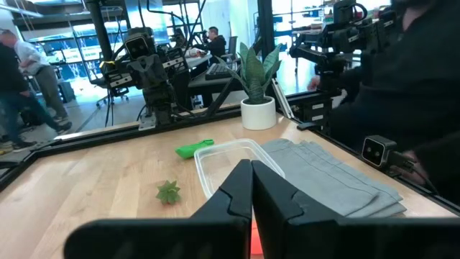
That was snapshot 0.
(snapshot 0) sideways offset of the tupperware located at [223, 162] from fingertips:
Left by 2.9cm.
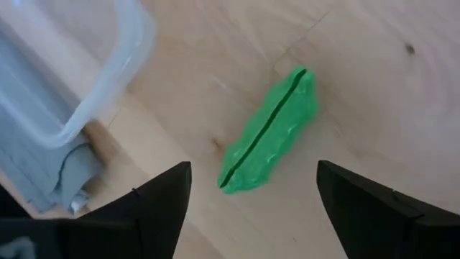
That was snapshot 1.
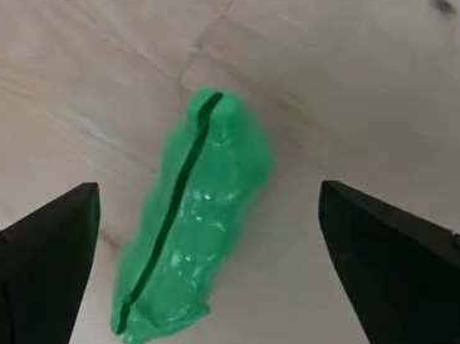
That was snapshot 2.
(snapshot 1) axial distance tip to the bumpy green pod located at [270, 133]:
3.0cm.
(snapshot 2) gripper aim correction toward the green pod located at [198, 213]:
Left by 0.3cm; down by 0.5cm.
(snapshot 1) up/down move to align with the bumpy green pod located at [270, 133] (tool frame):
Up by 0.7cm.
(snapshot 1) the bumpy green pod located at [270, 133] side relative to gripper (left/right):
Right.
